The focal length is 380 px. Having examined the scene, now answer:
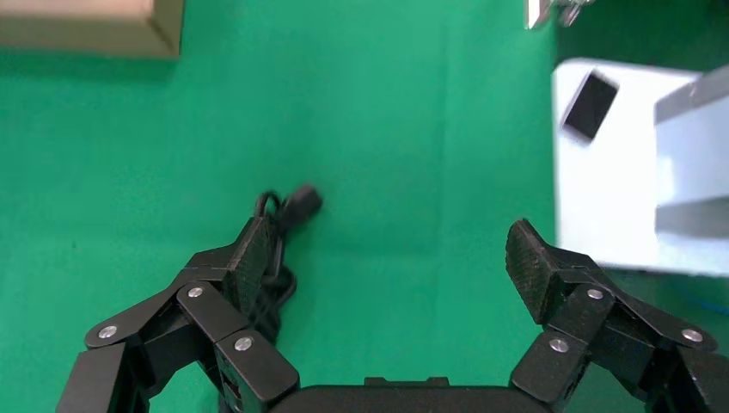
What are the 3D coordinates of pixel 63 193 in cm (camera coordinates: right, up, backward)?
(-23.7, 1.4, -29.1)

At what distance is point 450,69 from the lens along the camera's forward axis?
0.34 metres

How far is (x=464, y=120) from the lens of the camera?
1.087 feet

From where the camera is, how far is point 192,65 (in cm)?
31.2

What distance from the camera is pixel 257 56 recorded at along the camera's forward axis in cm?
31.9

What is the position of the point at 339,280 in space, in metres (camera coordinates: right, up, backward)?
(-0.021, -0.057, -0.306)

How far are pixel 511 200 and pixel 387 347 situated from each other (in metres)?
0.17

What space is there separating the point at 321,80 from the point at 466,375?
0.910ft

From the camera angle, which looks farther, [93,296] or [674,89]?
[674,89]

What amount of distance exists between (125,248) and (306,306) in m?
0.15

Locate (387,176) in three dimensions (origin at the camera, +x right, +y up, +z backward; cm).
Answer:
(1.9, 2.9, -31.9)

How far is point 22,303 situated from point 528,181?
417mm

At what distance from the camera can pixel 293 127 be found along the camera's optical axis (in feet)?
1.03

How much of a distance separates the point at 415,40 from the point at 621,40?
0.20m

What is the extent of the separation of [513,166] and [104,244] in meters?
0.34

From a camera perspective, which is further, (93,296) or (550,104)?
(550,104)

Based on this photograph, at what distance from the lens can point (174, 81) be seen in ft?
1.01

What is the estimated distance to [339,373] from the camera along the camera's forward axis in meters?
0.30

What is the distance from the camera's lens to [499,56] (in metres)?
0.34

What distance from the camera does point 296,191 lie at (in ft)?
0.98
